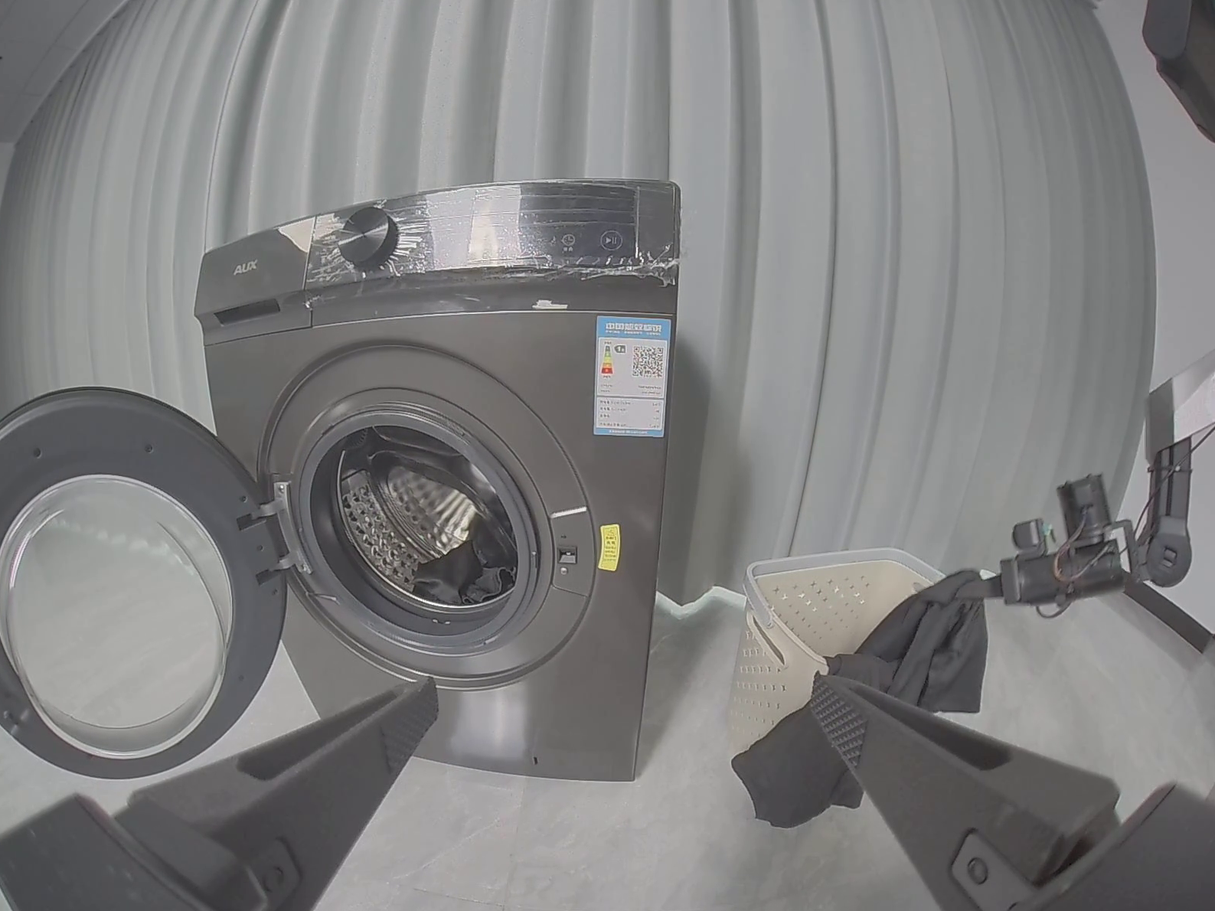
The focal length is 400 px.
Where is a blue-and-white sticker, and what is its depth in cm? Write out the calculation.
Pixel: (628, 343)
Edges: (630, 436), (634, 318)
Size in the image = √((634 - 630)² + (436 - 318)²) = 118 px
True size ≈ 11.0 cm
Depth = focal length × true size / size in the image = 400 × 11.0 / 118 = 37.3 cm
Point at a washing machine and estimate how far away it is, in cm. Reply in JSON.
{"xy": [425, 485], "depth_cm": 73.3}
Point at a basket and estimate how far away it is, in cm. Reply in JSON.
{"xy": [812, 608], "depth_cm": 70.4}
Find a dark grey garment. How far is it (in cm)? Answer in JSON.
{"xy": [925, 653], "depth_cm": 41.6}
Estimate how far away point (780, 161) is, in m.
0.74
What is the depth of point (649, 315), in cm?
34.4
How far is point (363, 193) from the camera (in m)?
0.72
